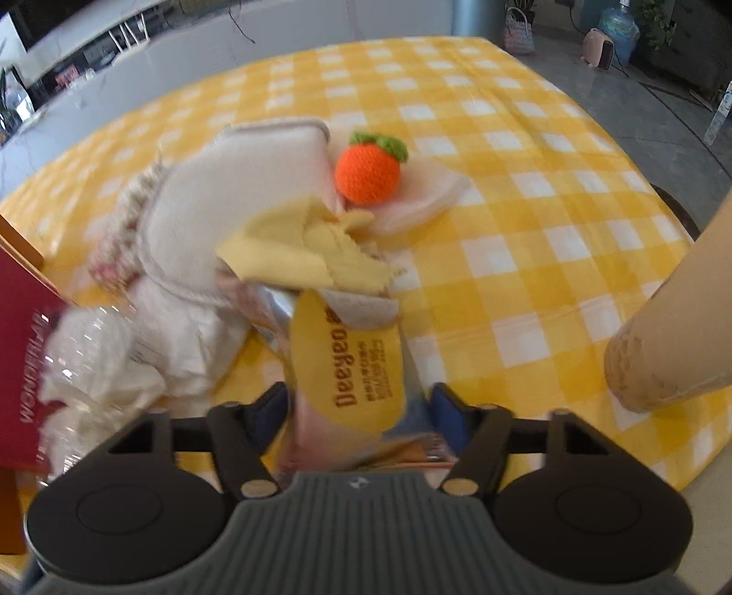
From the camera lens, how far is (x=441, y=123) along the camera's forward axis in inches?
9.99

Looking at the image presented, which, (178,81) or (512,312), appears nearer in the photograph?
(512,312)

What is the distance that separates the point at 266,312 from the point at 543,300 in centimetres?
14.9

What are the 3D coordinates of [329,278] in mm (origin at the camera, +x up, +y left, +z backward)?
(11, 12, -125)

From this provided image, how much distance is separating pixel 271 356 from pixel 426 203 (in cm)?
12.9

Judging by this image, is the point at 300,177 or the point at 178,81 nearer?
the point at 300,177

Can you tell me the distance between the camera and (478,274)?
188mm

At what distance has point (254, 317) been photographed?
0.152 meters

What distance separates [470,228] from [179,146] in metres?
0.278

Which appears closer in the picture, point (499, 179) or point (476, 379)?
point (476, 379)

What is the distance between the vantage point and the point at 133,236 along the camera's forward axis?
0.169 m

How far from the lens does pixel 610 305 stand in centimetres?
17.1

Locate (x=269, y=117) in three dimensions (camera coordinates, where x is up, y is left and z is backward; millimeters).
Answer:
(177, 85, -276)

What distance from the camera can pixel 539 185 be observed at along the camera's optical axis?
216 millimetres

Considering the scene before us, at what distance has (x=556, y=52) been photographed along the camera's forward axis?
1220 mm

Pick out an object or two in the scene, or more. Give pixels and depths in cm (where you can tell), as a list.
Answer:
- cream pouch [238, 192]: 18.6 cm
- tall drink cup [677, 320]
- yellow checked cloth [526, 219]: 20.3 cm
- crocheted orange fruit [368, 170]: 18.7 cm

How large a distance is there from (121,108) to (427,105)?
1.655 meters

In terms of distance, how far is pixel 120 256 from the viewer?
0.564 ft
